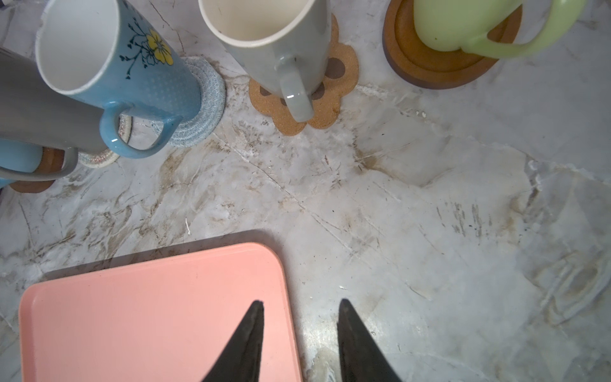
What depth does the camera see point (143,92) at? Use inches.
7.0 in.

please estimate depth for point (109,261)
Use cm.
27.8 cm.

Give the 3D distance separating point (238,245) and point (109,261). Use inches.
7.6 in.

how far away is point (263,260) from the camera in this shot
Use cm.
22.7 cm.

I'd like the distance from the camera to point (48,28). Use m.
0.167 m.

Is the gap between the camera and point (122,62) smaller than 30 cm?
Yes.

